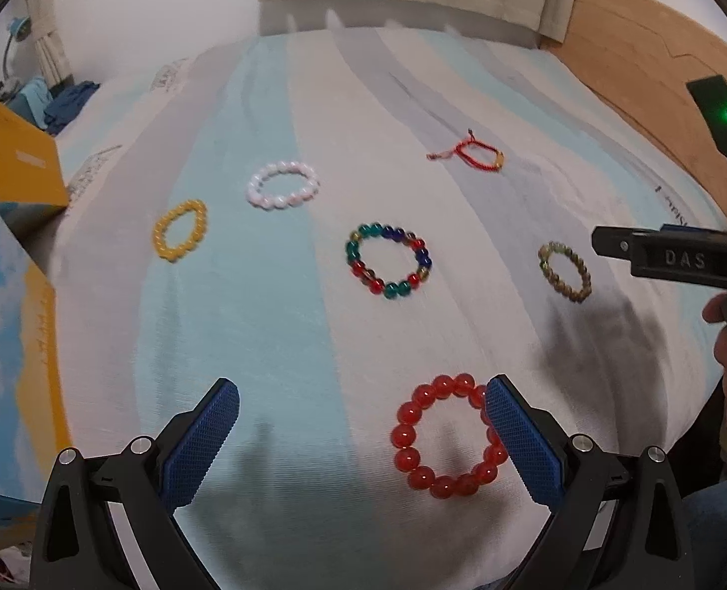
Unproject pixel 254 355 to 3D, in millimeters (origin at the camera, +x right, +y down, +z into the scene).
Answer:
(-68, 38, 182)

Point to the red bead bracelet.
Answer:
(447,437)

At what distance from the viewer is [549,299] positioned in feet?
0.713

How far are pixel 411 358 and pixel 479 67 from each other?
923 mm

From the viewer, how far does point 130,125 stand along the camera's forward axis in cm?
43.6

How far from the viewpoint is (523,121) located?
0.446 meters

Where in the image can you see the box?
(9, 350)

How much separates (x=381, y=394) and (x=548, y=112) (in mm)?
726

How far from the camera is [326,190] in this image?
0.271m

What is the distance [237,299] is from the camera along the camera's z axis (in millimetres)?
203

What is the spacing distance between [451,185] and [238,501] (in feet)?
1.030

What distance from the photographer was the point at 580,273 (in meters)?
0.235

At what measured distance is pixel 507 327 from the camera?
201 millimetres

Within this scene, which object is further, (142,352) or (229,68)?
(229,68)

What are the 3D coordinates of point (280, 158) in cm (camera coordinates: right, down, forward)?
(-9.1, -15.1, 30.8)

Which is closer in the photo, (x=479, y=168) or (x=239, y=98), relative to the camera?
(x=479, y=168)

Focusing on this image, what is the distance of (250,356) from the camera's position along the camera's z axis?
18.1 centimetres

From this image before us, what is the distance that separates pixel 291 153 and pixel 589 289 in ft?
1.110

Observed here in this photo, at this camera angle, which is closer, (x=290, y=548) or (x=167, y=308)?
(x=290, y=548)
